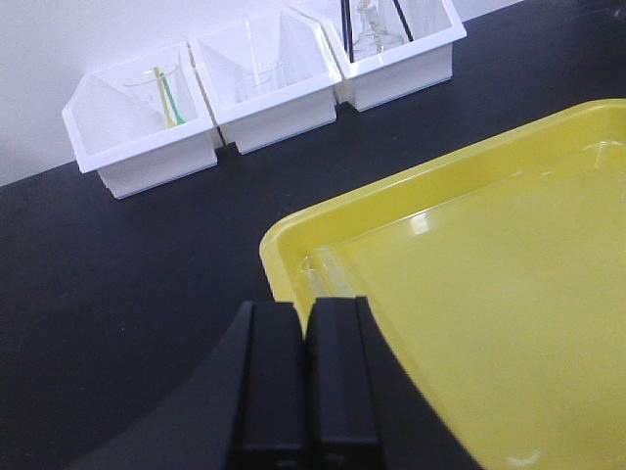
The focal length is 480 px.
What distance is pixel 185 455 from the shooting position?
0.06 m

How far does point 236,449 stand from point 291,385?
2.1cm

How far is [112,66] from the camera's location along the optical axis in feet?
2.31

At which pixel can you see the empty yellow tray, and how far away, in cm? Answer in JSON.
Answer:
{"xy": [469, 295], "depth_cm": 31.9}

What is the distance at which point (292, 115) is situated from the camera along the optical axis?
585 mm

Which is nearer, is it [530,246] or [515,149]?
[530,246]

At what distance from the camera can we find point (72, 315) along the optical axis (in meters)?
0.42

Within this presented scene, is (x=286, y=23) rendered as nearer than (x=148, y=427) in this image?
No

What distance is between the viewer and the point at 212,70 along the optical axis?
0.72 meters

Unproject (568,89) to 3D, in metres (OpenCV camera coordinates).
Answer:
(0.281, -0.133, 0.516)

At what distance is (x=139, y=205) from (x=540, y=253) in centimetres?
42.3

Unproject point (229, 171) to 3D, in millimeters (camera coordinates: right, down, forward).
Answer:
(-90, -50, 571)

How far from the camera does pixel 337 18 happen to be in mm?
677

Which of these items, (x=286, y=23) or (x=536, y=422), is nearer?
(x=536, y=422)

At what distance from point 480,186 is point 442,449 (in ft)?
1.19

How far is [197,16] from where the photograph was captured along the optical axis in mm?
703

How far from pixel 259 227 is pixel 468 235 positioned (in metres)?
0.19

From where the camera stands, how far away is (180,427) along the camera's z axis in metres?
0.07
